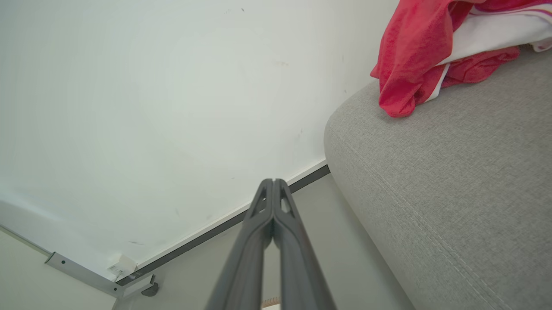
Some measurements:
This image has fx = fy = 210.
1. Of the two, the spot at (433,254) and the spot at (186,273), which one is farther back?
the spot at (186,273)
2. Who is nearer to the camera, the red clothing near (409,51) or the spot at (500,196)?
the spot at (500,196)
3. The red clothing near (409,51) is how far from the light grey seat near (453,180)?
approximately 0.144 m
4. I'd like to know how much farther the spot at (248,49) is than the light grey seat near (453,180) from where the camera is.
approximately 0.376 m
